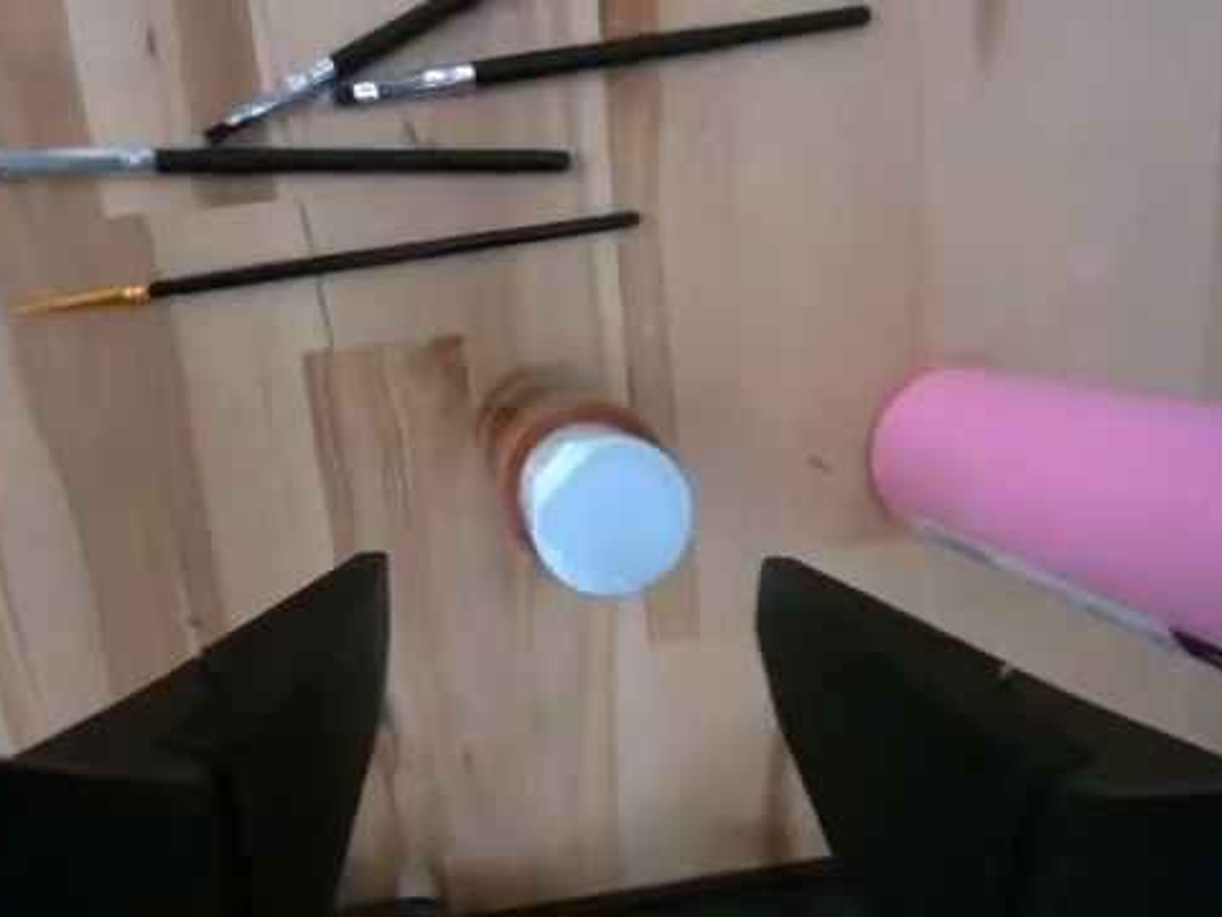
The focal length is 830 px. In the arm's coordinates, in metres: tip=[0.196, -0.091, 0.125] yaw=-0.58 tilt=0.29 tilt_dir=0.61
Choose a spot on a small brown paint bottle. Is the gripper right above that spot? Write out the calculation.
Small brown paint bottle: pixel (589, 485)
Where the gripper would land: (547, 571)
Offset right in the picture ~ 0.006 m
Offset up in the picture ~ 0.014 m
Picture right, in the arm's axes = (cos(yaw), sin(yaw)) = (cos(-0.58), sin(-0.58)) = (0.836, -0.548)
Picture up, in the arm's axes = (-sin(yaw), cos(yaw)) = (0.548, 0.836)
Move = offset right * picture right + offset up * picture up = 0.006 * (0.836, -0.548) + 0.014 * (0.548, 0.836) = (0.013, 0.008) m
Goal = tip + move = (0.196, -0.091) + (0.013, 0.008) = (0.209, -0.083) m
Distance to move = sqrt(0.013**2 + 0.008**2) = 0.015 m
Lined up (within 0.02 m)? 0.015 < 0.02, so yes
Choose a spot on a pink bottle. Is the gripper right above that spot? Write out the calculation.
Pink bottle: pixel (1108, 510)
Where the gripper would land: (547, 571)
Offset right in the picture ~ 0.110 m
Offset up in the picture ~ 0.007 m
Picture right, in the arm's axes = (cos(yaw), sin(yaw)) = (cos(-0.58), sin(-0.58)) = (0.836, -0.548)
Picture up, in the arm's axes = (-sin(yaw), cos(yaw)) = (0.548, 0.836)
Move = offset right * picture right + offset up * picture up = 0.110 * (0.836, -0.548) + 0.007 * (0.548, 0.836) = (0.096, -0.054) m
Goal = tip + move = (0.196, -0.091) + (0.096, -0.054) = (0.292, -0.145) m
Distance to move = sqrt(0.096**2 + (-0.054)**2) = 0.110 m
Lined up (within 0.02 m)? 0.110 >= 0.02, so no
